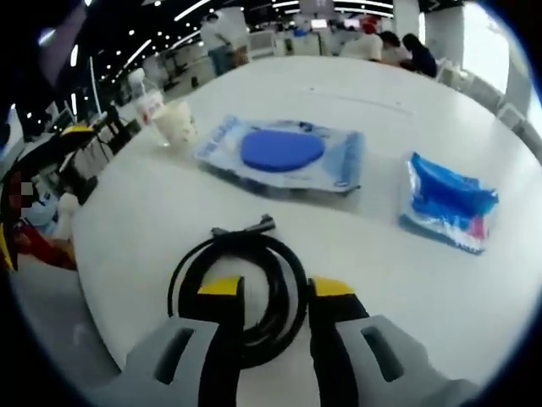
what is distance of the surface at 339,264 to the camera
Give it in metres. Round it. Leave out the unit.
0.13
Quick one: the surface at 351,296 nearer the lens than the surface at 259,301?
Yes
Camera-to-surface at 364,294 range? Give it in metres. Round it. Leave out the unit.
0.11
